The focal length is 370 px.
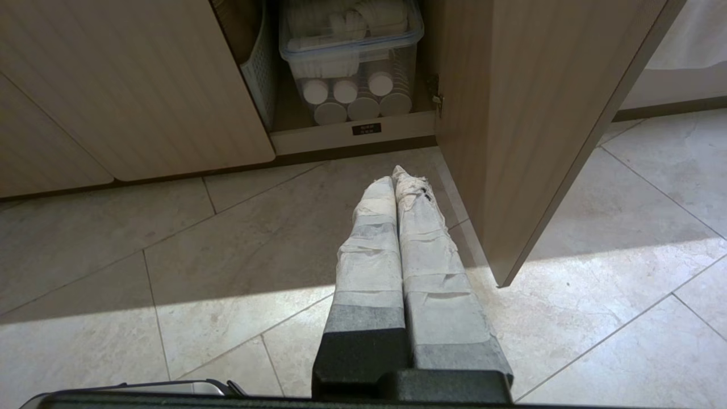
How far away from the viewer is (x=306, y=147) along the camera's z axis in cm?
93.7

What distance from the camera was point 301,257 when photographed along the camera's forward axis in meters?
0.825

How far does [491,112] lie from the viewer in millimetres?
564

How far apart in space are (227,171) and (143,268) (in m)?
0.318

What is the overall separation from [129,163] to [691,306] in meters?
1.258

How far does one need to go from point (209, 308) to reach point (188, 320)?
0.047 m

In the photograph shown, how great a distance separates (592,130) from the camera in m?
0.356

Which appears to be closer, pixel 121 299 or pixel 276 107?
pixel 121 299

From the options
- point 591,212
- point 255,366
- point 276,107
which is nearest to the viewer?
point 255,366

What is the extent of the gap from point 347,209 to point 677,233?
0.726 meters

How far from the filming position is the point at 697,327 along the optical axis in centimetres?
66.4

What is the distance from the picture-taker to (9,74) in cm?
66.7

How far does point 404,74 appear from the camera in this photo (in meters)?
0.826

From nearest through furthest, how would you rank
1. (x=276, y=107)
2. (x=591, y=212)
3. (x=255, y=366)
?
(x=255, y=366), (x=591, y=212), (x=276, y=107)

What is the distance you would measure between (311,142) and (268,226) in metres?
0.237

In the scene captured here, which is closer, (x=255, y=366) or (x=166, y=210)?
(x=255, y=366)

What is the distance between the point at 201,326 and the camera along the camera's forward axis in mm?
752

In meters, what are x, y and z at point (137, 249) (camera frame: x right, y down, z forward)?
(-0.556, 0.107, 0.882)

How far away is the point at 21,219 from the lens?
0.970 meters

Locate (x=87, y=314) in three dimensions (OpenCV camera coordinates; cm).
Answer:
(-61.3, 24.1, 79.3)

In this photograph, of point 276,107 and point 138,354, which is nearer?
point 138,354

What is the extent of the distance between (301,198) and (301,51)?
13.70 inches

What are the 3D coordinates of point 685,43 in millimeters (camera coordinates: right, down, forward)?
(675, -340, 758)
